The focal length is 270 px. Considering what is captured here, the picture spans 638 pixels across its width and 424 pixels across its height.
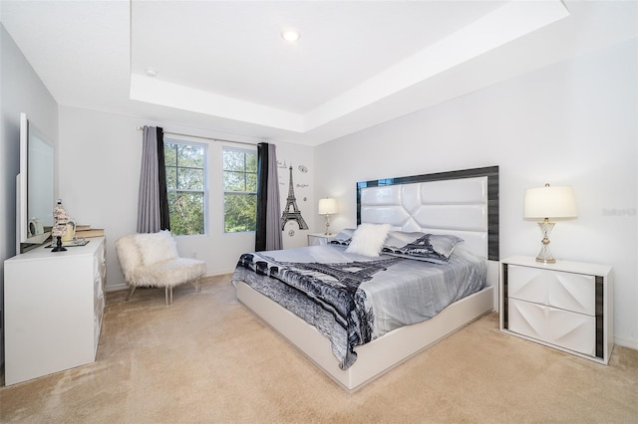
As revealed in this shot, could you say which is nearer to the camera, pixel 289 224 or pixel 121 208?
pixel 121 208

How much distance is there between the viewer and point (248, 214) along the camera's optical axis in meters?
5.12

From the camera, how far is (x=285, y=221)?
5.46 meters

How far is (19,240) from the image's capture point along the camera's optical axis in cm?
209

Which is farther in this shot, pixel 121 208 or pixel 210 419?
pixel 121 208

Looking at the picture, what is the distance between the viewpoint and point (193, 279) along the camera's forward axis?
3436mm

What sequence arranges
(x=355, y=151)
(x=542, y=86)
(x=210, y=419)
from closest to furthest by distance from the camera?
(x=210, y=419)
(x=542, y=86)
(x=355, y=151)

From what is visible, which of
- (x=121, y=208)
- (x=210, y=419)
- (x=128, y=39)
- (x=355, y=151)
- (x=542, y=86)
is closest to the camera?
(x=210, y=419)

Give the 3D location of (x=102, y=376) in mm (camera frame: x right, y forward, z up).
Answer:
(-1522, 1913, -1158)

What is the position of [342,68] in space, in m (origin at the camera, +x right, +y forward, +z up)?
(0.27, 3.12, 1.65)

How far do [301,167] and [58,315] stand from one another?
433 centimetres

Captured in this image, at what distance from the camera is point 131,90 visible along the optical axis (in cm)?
330

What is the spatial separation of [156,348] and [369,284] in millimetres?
1875

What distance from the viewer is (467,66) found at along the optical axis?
2.55m

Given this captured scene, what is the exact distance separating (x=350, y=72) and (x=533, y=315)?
3.06 metres

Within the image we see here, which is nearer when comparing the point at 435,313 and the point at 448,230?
the point at 435,313

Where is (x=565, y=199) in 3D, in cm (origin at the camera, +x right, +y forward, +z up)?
(206, 227, 10)

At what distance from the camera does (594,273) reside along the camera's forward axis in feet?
6.70

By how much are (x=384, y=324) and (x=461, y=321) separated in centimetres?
116

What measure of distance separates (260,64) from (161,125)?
7.02ft

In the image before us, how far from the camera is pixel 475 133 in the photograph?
3172mm

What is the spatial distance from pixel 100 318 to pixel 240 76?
297 cm

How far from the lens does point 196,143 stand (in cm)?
454
